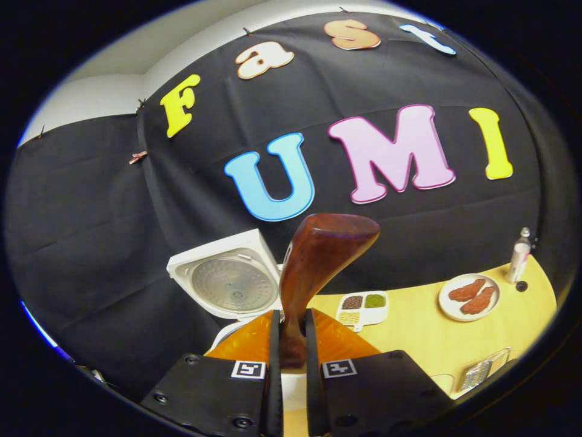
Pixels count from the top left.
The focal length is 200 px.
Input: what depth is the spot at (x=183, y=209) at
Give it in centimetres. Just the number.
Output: 82.3
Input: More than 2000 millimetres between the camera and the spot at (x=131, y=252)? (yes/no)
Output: No
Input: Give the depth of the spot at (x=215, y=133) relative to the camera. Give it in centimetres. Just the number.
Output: 69.7
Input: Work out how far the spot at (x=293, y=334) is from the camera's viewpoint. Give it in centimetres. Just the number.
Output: 10.9
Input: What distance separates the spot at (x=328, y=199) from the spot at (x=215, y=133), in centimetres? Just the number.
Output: 55.2
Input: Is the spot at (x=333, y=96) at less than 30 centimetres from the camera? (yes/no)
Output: No
